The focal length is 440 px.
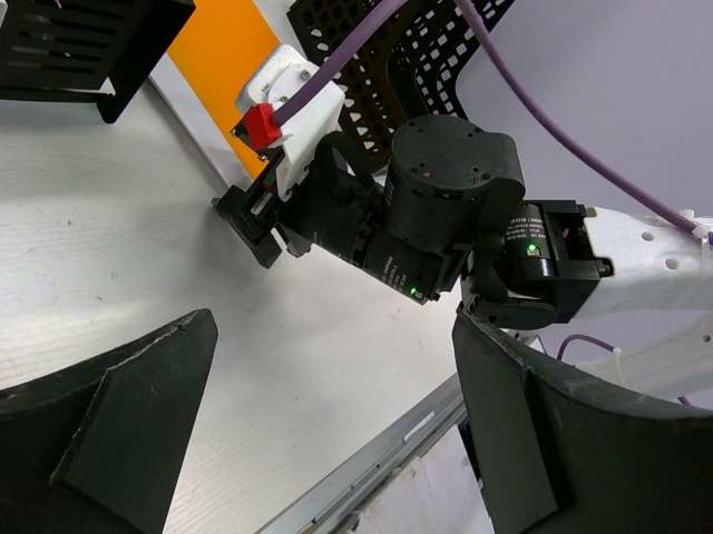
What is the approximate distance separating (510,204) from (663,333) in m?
0.686

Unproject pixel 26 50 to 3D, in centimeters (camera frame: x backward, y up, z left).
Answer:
(-25.3, 12.9, 18.8)

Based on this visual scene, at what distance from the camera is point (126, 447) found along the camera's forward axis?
0.306 ft

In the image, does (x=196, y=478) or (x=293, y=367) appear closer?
(x=196, y=478)

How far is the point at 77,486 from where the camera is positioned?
77mm

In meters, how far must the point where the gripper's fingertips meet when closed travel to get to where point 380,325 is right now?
0.358

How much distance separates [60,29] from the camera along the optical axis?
9.74 inches

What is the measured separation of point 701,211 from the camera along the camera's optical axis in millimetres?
674

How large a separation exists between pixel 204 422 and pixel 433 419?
29.5cm

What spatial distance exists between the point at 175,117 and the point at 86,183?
4.52 inches

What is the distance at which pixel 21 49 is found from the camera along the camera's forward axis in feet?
0.823

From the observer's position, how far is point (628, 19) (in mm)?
687

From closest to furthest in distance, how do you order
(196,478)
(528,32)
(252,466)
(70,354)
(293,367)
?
1. (70,354)
2. (196,478)
3. (252,466)
4. (293,367)
5. (528,32)

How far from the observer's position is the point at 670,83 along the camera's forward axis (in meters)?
0.671

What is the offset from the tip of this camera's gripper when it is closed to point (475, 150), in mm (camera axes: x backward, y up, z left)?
(-75, 79, -71)

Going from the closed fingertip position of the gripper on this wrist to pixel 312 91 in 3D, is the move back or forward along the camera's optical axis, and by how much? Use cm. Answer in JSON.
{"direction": "forward", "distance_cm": 7.5}

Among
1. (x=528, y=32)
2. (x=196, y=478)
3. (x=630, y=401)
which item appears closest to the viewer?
(x=630, y=401)

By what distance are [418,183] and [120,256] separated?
221mm

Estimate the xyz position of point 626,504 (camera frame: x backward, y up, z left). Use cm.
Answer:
(-6.0, -3.3, -3.9)

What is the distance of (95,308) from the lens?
0.284 m

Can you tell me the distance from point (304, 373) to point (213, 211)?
0.543 feet

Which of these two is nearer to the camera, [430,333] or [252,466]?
[252,466]

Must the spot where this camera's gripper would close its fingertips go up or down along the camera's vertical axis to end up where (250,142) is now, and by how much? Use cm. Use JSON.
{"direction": "up", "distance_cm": 8.9}

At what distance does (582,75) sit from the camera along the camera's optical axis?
0.734 metres

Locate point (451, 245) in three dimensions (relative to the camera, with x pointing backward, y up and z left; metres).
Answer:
(-0.255, 0.015, -0.060)

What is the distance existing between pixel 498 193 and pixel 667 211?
149 mm
